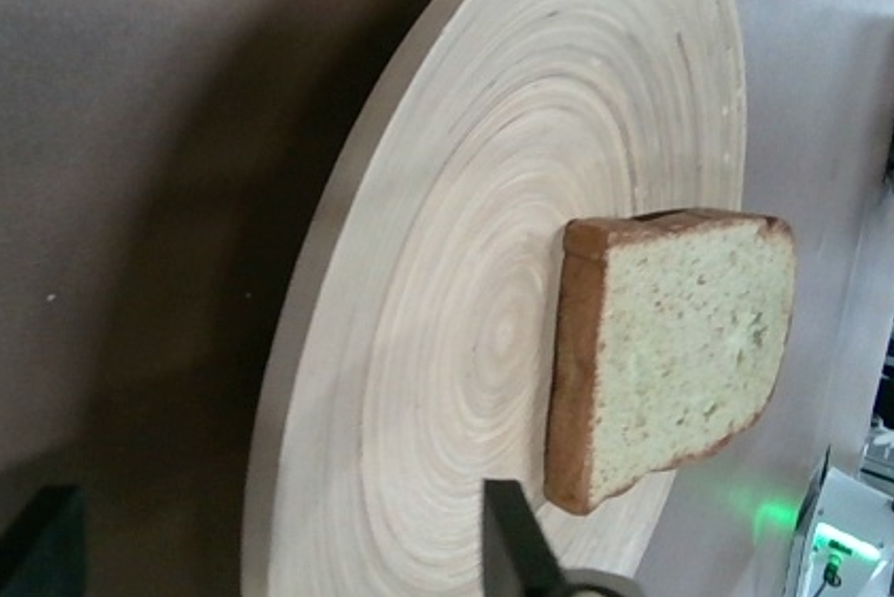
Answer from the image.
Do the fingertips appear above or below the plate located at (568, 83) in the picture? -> Below
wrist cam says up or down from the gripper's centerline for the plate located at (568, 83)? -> up
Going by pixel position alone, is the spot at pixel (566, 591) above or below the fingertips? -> Below
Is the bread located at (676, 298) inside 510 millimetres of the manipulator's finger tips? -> Yes
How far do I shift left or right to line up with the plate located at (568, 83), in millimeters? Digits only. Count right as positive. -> 87
